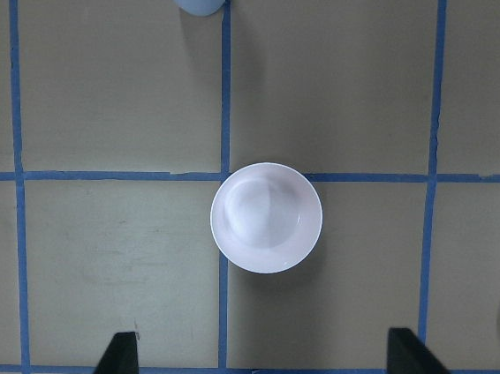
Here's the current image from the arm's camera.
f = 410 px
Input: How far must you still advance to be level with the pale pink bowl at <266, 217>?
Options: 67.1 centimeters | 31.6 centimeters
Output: 31.6 centimeters
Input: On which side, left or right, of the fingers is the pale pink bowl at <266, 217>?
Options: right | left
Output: right
